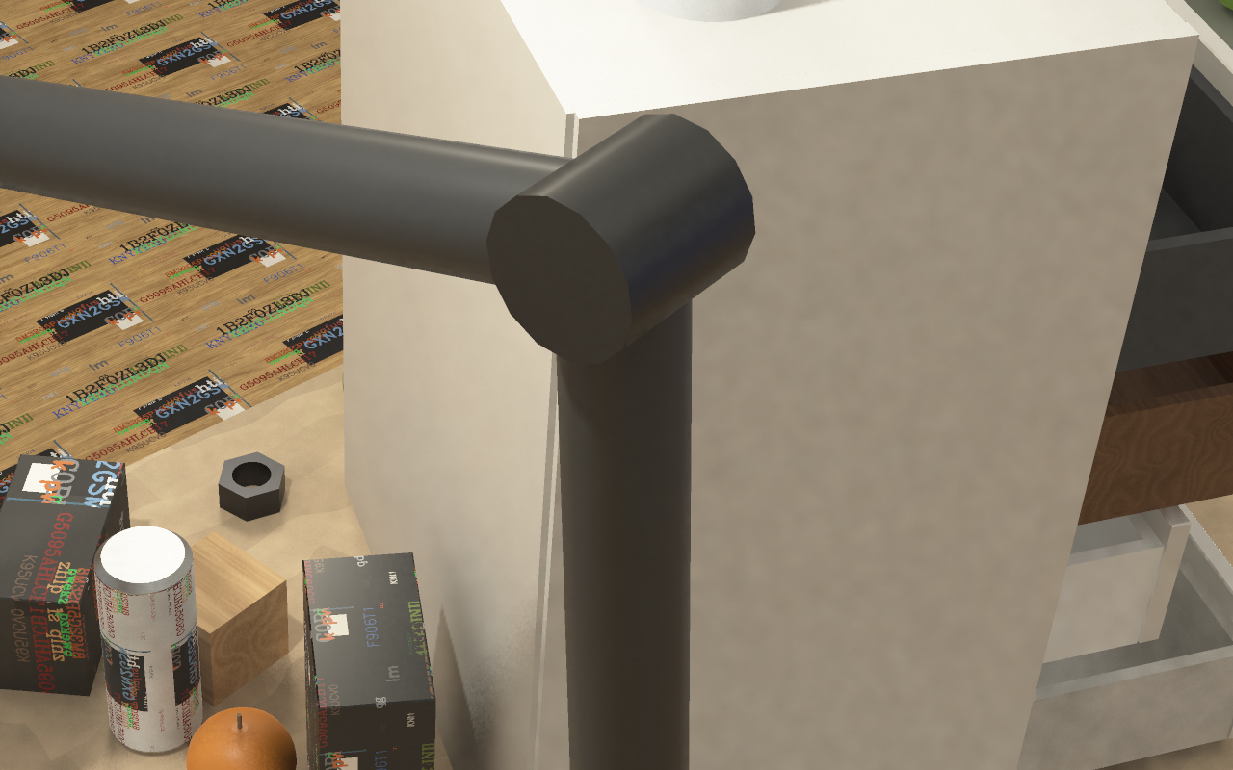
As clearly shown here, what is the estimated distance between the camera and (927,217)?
3.507ft

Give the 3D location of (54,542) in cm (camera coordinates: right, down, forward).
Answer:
(-32.5, 9.1, 141.0)

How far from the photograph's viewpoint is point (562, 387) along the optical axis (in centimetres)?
80.6

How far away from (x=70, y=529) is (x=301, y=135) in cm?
62.2

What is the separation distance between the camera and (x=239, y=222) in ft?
2.89

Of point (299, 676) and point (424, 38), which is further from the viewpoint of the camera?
point (299, 676)

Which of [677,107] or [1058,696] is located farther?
[1058,696]

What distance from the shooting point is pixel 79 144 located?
92.8 centimetres

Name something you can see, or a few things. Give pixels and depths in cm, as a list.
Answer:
- can [149,638]: 132.8 cm

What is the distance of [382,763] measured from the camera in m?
1.25

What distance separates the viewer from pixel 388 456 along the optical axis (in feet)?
4.68

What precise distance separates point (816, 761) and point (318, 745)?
26.2cm

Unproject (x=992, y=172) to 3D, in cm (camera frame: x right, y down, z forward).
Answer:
(16.4, -9.3, 106.5)

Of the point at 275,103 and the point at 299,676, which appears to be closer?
the point at 299,676

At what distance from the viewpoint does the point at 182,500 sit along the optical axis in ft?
5.10

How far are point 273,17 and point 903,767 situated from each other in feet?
8.81

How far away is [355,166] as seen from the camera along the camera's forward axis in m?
0.83

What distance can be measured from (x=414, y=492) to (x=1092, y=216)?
447 mm
